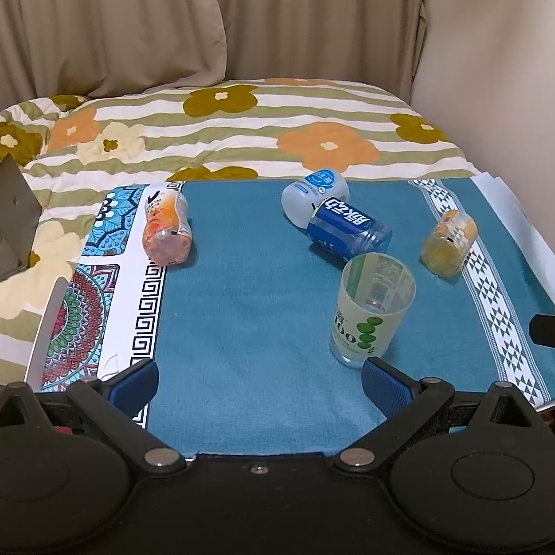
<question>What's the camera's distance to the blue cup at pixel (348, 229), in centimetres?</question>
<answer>35.3 centimetres.</answer>
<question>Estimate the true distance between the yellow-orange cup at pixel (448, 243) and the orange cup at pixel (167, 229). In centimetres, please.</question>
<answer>33.0 centimetres.</answer>
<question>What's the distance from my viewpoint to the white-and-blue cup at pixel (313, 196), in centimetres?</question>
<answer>38.9 centimetres.</answer>
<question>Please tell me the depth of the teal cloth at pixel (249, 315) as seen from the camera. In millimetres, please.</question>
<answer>359 millimetres.</answer>
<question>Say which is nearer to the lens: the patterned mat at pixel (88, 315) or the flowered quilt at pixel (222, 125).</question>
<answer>The patterned mat.</answer>
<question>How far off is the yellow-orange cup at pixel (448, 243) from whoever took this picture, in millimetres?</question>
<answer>348 millimetres.</answer>
